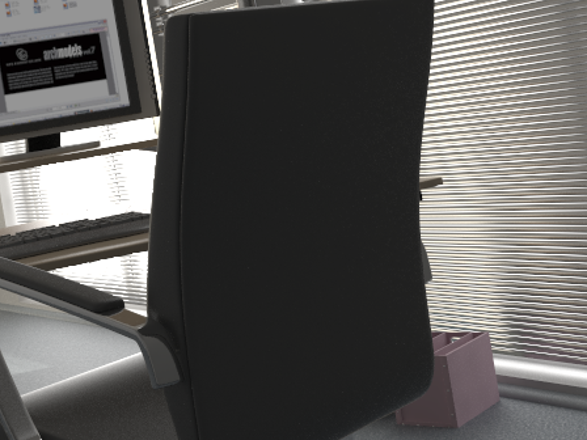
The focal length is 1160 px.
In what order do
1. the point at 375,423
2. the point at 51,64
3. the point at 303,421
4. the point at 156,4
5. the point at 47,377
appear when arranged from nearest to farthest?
1. the point at 303,421
2. the point at 51,64
3. the point at 156,4
4. the point at 375,423
5. the point at 47,377

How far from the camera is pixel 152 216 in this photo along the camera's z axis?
136 centimetres

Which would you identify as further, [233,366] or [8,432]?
[8,432]

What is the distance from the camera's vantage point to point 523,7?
123 inches

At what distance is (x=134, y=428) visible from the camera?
1.60 m

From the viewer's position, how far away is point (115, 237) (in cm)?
205

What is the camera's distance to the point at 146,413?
1651 millimetres

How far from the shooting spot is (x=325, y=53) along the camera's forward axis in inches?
57.3

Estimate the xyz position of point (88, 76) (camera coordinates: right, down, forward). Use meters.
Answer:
(-0.46, -0.32, 2.55)

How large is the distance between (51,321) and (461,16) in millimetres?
3168

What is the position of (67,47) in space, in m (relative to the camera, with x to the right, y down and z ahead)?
(-0.50, -0.38, 2.53)

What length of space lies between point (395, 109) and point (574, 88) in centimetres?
158

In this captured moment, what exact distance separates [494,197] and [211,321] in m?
2.09

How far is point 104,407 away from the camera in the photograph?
167 cm

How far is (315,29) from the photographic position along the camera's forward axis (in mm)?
1429

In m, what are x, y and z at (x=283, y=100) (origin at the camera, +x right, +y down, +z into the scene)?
(-0.01, -0.15, 1.41)

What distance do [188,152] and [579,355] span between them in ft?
7.11

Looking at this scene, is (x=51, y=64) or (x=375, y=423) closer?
(x=51, y=64)

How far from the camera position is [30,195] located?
601 centimetres

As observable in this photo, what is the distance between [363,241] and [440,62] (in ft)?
6.26

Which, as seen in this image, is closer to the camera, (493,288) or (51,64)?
(51,64)

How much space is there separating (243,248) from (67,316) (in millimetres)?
4453

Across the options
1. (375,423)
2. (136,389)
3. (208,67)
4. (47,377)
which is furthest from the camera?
(47,377)
